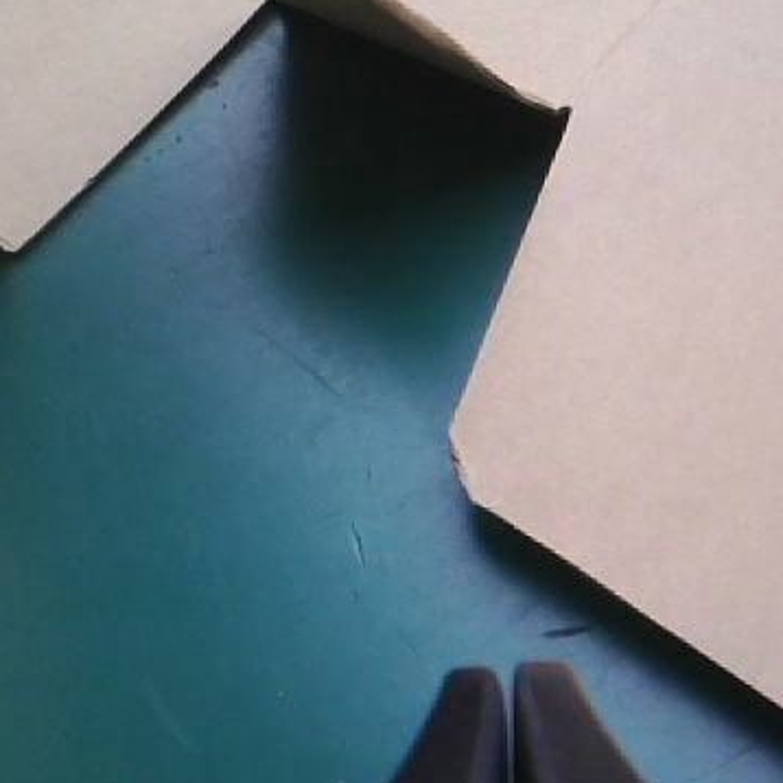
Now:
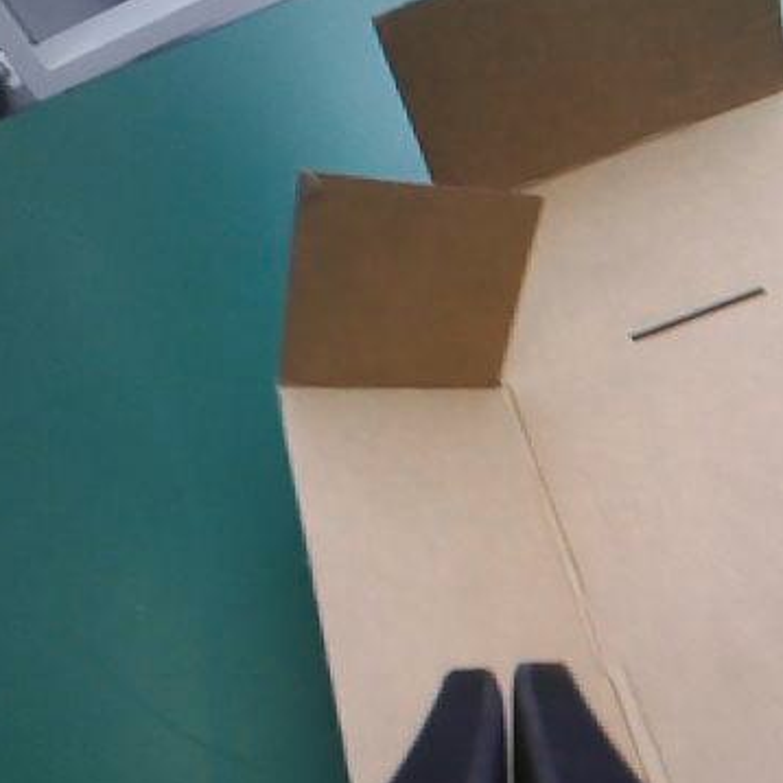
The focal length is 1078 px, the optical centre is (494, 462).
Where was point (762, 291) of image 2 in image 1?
out of view
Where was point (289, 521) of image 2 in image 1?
out of view
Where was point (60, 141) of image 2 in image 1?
out of view
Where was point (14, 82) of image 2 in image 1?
out of view
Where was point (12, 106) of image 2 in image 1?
out of view
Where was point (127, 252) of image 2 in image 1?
out of view
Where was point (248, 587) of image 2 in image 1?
out of view
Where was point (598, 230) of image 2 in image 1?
out of view
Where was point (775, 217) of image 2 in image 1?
out of view
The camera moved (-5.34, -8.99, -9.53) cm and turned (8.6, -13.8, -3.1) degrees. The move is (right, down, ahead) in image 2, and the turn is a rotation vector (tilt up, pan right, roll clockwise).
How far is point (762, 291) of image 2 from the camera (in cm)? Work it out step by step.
Same point in image 1: out of view, so can't triangulate
Depth by eye ≈ 46.3 cm
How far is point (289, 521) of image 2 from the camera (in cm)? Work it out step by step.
Same point in image 1: out of view, so can't triangulate
Depth by eye ≈ 45.7 cm
